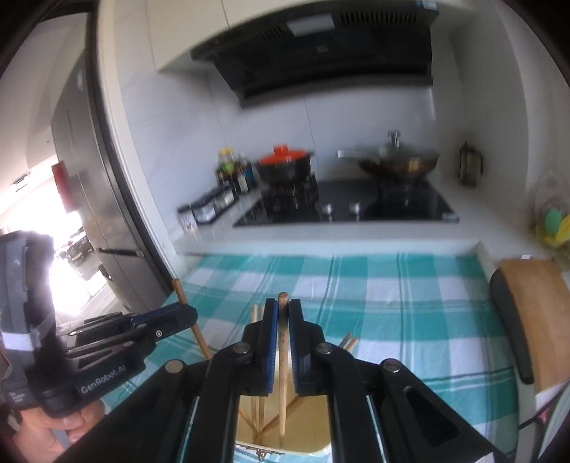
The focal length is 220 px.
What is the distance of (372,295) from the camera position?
1.427 feet

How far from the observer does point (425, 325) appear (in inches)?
13.05

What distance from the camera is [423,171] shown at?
0.547 metres

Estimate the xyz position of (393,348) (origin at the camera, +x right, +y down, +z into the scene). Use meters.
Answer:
(0.196, 0.180, 0.319)

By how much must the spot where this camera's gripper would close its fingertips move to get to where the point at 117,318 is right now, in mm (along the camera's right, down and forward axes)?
(-146, 27, 16)

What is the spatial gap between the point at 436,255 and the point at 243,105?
0.977m

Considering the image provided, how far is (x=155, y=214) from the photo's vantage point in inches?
27.66

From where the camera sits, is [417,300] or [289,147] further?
[289,147]

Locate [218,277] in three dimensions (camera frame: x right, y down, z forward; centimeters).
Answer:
(-18.6, 9.2, 62.1)

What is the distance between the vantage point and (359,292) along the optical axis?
17.85 inches

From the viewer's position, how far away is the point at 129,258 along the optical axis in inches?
36.12

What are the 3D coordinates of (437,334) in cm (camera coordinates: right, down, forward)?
(28.9, 16.3, 30.5)

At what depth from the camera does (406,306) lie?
1.262ft

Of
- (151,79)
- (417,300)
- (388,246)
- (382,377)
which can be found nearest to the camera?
(382,377)

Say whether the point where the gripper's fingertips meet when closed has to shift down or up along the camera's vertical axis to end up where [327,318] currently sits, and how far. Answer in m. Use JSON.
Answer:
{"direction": "down", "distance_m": 0.108}

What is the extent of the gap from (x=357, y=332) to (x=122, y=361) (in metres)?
0.380

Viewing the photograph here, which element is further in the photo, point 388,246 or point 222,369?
point 388,246

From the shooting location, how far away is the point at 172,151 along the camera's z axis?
757mm

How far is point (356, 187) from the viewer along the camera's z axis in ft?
2.717

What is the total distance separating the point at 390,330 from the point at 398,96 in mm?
933

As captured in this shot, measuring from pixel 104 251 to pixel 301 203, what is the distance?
124.6 centimetres

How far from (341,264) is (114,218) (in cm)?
95.1

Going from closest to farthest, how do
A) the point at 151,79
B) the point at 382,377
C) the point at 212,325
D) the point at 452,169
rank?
1. the point at 382,377
2. the point at 212,325
3. the point at 151,79
4. the point at 452,169

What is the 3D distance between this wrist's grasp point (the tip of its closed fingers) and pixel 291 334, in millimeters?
32

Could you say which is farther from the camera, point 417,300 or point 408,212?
point 408,212

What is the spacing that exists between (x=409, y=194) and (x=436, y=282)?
0.341 metres

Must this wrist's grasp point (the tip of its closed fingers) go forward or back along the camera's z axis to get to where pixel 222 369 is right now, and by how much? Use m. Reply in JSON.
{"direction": "back", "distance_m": 0.062}
